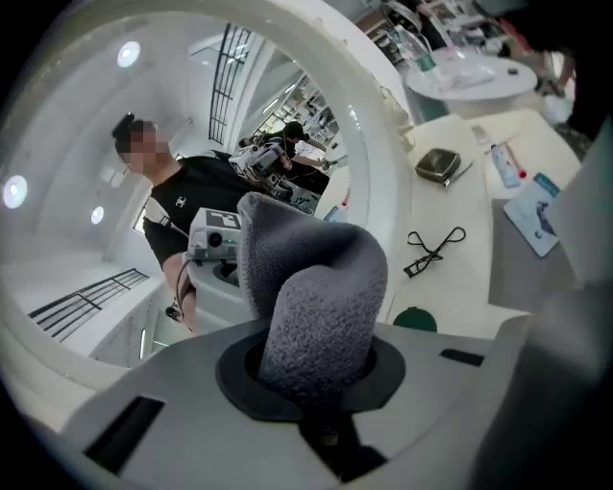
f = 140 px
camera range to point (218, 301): 3.7 inches
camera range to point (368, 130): 5.8 inches
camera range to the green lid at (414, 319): 5.5 inches
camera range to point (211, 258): 5.9 inches
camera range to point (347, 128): 6.6 inches
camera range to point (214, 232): 6.1 inches
